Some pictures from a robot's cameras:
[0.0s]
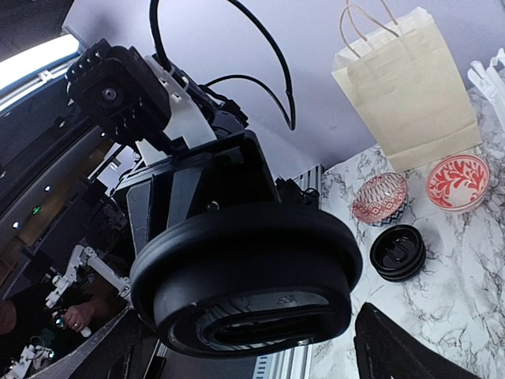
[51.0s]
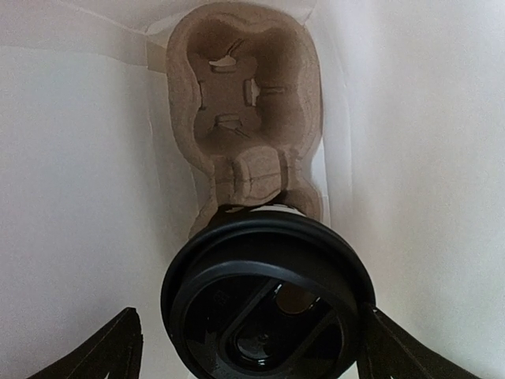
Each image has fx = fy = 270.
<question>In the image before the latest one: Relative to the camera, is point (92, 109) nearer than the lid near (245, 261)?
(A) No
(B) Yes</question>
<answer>A</answer>
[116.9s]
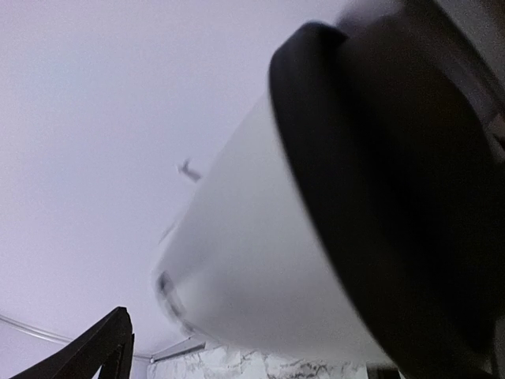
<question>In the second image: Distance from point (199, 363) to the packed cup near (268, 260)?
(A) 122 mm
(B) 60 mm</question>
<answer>B</answer>
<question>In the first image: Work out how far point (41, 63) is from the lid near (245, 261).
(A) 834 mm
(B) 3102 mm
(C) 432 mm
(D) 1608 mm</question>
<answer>A</answer>
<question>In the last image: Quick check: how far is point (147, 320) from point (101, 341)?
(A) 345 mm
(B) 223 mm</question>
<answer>A</answer>
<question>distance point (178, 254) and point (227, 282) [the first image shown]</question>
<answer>16 mm</answer>
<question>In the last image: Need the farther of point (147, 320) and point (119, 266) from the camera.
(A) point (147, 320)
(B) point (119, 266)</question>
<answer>A</answer>
